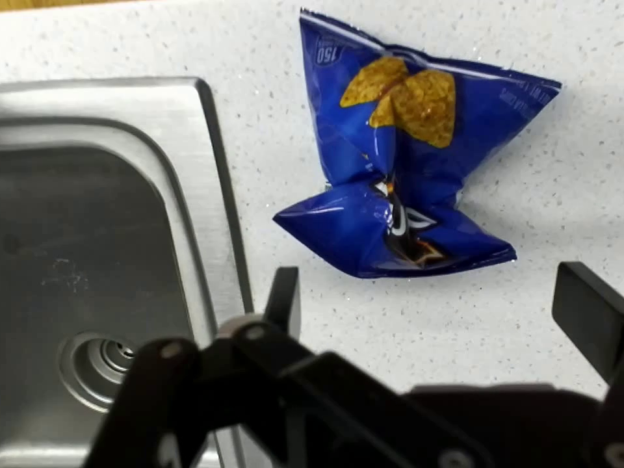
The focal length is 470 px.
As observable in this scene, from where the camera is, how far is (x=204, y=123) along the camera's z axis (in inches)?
11.41

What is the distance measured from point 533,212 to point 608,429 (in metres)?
0.241

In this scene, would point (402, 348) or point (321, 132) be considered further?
point (402, 348)

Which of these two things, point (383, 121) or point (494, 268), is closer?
point (383, 121)

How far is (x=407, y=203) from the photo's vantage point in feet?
0.802

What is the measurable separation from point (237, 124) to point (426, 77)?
0.125 meters

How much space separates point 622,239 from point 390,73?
0.193m

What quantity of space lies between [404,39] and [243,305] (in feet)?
0.665

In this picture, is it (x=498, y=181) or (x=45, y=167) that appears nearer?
(x=498, y=181)

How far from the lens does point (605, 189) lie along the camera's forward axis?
0.914ft

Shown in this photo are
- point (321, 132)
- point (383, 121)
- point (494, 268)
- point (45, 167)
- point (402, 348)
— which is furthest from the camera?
point (45, 167)

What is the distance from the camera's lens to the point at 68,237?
491 mm

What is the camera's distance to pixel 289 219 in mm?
252

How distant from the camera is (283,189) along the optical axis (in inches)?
12.02

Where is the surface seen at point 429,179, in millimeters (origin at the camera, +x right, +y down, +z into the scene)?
(61, -29, 243)

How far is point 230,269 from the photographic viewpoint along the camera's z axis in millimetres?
329

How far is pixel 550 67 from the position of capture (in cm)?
25.6

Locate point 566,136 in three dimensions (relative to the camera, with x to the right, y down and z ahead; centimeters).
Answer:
(14.9, -5.7, 27.0)

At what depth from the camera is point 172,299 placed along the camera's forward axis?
50.7 cm

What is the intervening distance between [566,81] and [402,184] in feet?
0.377

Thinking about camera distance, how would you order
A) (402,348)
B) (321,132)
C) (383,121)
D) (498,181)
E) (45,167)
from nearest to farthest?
(383,121) → (321,132) → (498,181) → (402,348) → (45,167)

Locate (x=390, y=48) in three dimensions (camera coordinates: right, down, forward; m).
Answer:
(0.044, -0.104, 0.262)

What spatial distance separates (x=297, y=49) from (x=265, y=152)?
6.4 centimetres
